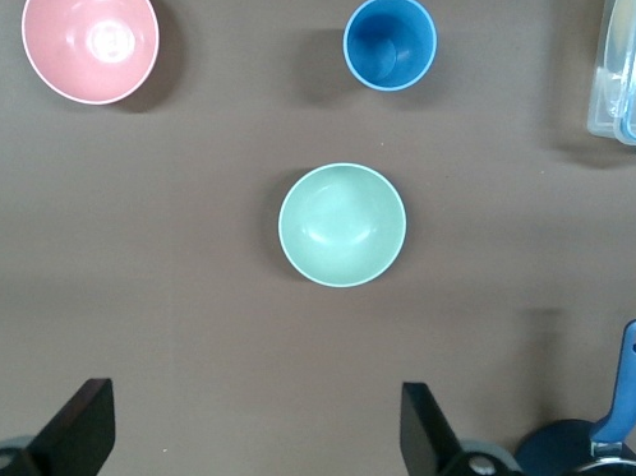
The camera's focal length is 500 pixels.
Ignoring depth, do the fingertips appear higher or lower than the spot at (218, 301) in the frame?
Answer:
lower
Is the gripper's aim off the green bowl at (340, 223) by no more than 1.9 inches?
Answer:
no
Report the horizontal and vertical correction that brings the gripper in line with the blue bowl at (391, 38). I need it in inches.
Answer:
4.6 inches right, then 7.9 inches up
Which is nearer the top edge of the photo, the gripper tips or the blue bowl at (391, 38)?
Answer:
the blue bowl at (391, 38)
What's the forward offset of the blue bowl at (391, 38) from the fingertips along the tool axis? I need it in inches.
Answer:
~15.0 inches
